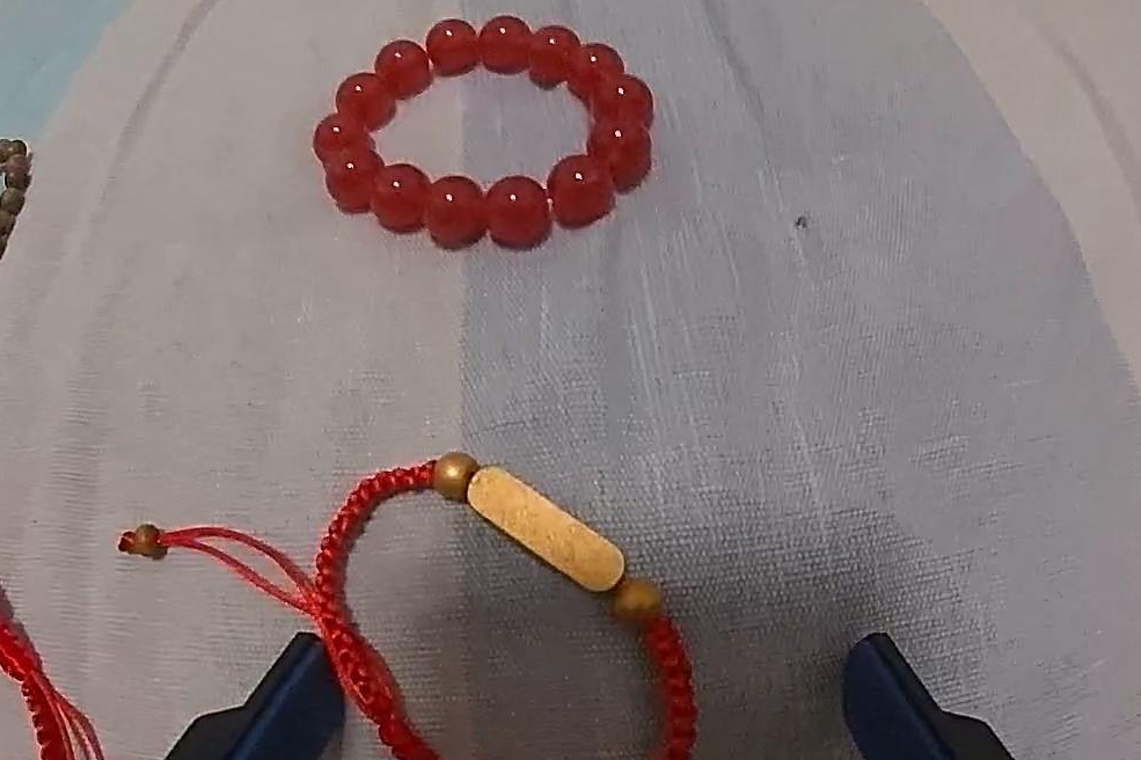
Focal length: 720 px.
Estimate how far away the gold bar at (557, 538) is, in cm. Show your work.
Physical size: about 3.0 cm
Edge pixels: (470, 478), (619, 581)
Size in pixels = sqrt((619 - 470)^2 + (581 - 478)^2) = 181 px
Distance from the camera = focal length * physical size / size in pixels = 720 * 3.0 / 181 = 11.9 cm
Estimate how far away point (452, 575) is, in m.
0.120
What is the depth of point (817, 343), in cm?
13.5
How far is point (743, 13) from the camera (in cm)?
16.9
